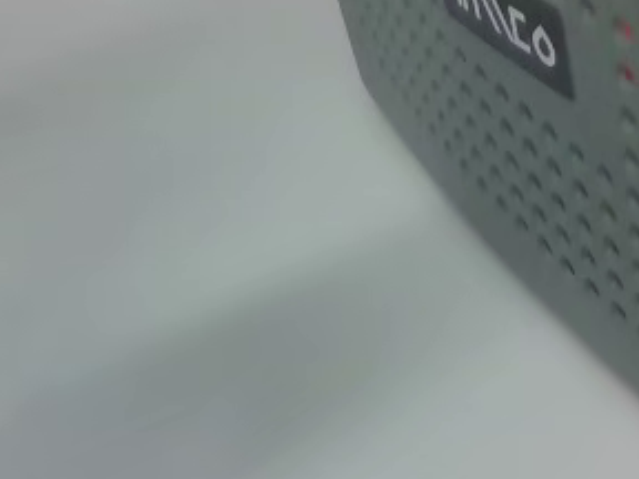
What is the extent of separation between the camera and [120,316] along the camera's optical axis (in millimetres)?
423

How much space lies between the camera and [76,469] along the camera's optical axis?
1.244ft

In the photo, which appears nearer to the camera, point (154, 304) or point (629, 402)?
point (629, 402)

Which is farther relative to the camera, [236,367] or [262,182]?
[262,182]

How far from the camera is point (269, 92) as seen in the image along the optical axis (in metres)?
0.493

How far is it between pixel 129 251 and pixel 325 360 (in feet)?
0.307

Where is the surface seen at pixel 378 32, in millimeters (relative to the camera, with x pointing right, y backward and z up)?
(17, -407, 61)

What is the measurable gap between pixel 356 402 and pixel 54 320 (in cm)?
11.4

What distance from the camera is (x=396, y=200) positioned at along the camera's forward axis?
429mm

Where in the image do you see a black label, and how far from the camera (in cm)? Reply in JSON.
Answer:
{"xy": [504, 12], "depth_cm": 30.1}

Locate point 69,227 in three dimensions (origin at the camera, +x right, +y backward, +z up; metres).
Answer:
(-0.087, -0.465, 0.004)

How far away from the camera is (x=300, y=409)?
14.76 inches

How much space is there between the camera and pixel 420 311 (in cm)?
39.1

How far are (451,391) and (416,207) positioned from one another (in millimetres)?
78

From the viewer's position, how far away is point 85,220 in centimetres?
46.6

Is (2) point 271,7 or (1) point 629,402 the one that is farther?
(2) point 271,7

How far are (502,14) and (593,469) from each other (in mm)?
114

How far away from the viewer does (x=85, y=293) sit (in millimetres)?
436
